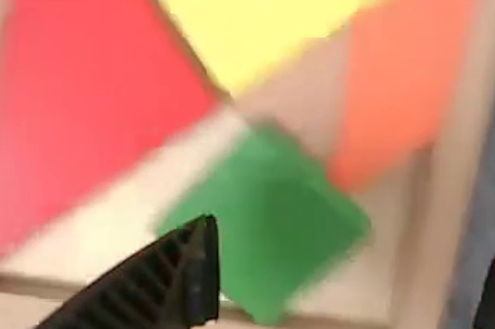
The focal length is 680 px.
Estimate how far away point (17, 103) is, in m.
0.157
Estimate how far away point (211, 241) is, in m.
0.121
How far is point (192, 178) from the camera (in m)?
0.165
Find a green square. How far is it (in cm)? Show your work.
Location: (274, 217)
Opposite edges: (207, 168), (317, 278)
Apparent span = √((317 − 207)² + (278 − 168)²) = 156 px
Physical span ≈ 3.7 cm
Distance = focal length × physical span ÷ apparent span = 680 × 3.7 ÷ 156 = 16.1 cm
